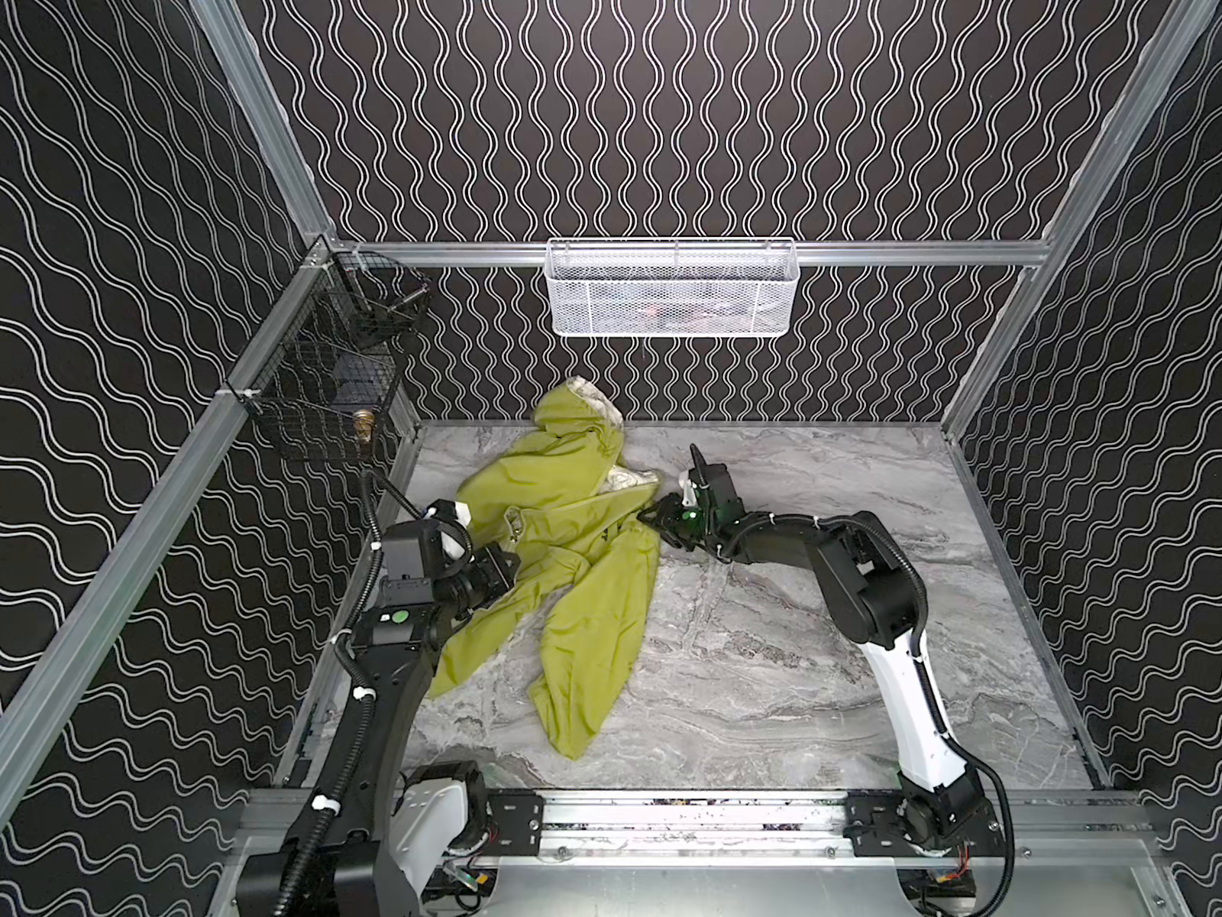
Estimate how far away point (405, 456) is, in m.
1.234
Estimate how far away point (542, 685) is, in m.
0.827
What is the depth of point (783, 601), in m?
0.970
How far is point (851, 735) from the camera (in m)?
0.834
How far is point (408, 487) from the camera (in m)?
1.125
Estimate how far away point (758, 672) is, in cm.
89.0
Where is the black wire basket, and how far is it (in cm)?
(324, 375), 94.9 cm
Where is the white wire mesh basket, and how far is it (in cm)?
(741, 295), 96.0 cm
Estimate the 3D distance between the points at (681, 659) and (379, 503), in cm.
68.9
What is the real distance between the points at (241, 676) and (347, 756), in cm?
43.7
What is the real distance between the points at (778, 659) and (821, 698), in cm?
8.3
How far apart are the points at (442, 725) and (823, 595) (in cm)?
58.6
